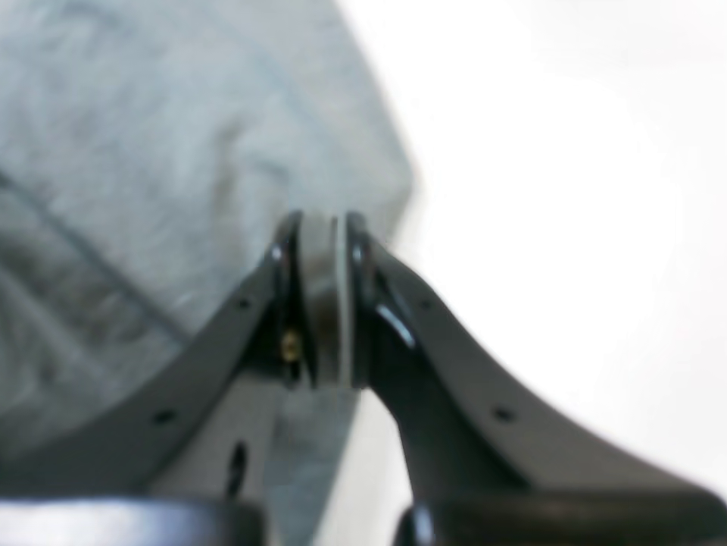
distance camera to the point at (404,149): 186 mm
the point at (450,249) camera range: 175 mm
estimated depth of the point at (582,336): 162 mm
